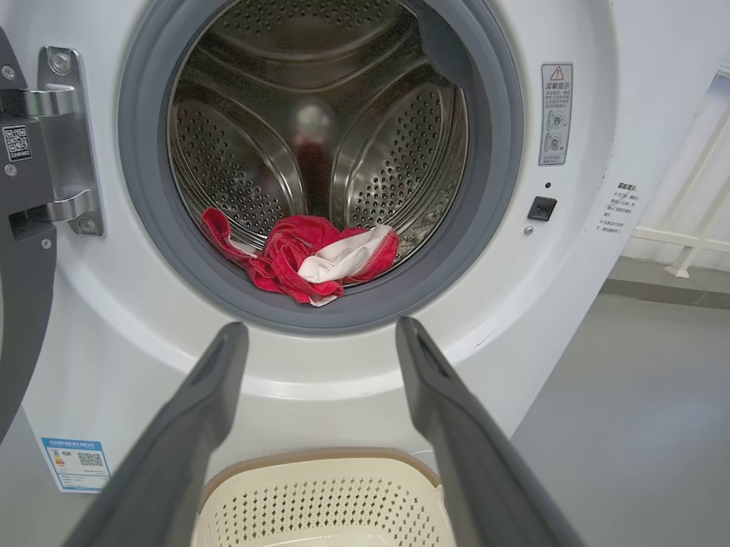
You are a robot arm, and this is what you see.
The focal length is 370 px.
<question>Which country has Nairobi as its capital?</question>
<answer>Kenya</answer>
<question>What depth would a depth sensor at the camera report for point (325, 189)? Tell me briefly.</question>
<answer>59.9 cm, roughly.</answer>
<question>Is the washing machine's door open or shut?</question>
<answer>The washing machine's door is open.</answer>
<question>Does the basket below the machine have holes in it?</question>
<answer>Yes, it does.</answer>
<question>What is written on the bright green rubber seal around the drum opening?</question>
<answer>The seal is grey, not green, and no writing is visible on it.</answer>
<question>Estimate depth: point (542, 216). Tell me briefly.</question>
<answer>Its depth is about 34.8 cm.</answer>
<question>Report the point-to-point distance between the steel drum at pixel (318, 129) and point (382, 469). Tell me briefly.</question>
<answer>approx 47.8 cm</answer>
